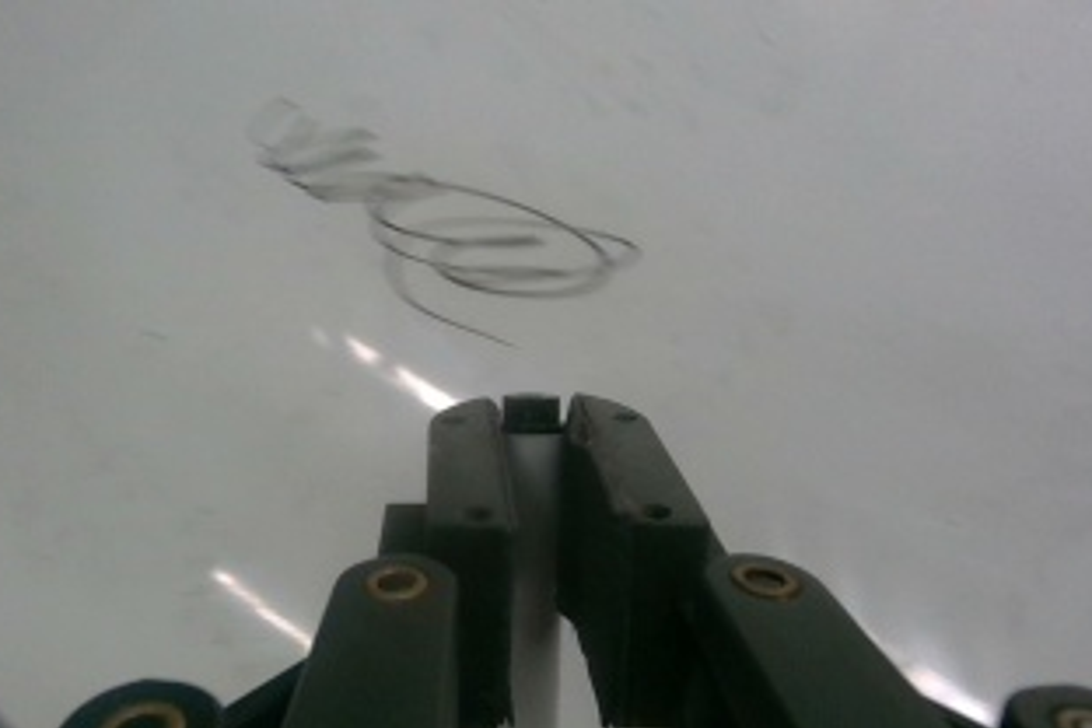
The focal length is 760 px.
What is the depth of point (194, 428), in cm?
20.2
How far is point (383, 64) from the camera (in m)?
0.221
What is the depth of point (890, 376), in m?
0.169
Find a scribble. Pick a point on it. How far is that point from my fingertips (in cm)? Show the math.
Where the fingertips would meet: at (524, 463), depth ≈ 11.2 cm
Scribble: at (460, 229), depth ≈ 20.0 cm
Forward = object depth − fingertip depth = 20.0 − 11.2 = 8.8 cm
Right of the fingertips ≈ -1.0 cm
Down from the fingertips ≈ -5.7 cm
Distance = √(forward² + right² + down²) = √(8.8² + (-1.0)² + (-5.7)²) = 10.5 cm
